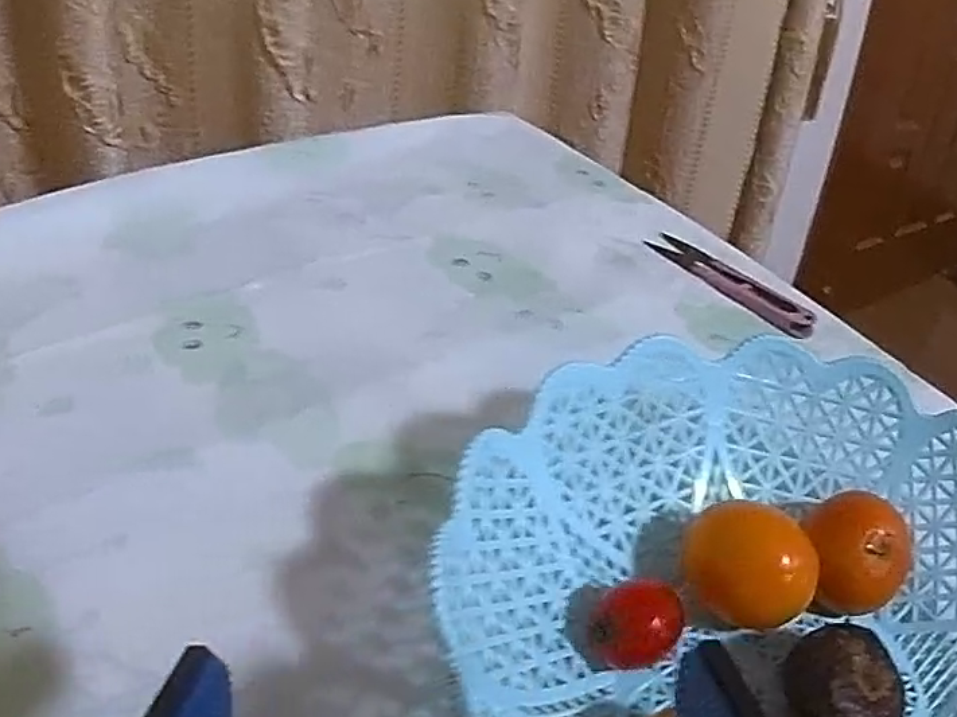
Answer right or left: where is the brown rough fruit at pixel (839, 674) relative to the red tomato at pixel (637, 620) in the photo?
right
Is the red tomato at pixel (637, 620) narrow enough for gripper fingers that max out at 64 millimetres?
yes
